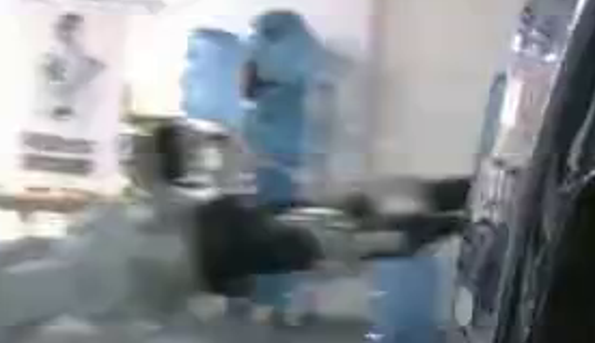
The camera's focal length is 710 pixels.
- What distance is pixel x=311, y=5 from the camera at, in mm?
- 3193 millimetres
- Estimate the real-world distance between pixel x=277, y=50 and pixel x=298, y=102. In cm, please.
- 23.8 centimetres
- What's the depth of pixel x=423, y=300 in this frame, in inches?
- 102.9 inches
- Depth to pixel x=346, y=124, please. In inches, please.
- 125.8 inches
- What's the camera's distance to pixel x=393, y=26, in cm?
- 320.2 centimetres
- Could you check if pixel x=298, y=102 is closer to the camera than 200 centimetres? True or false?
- false
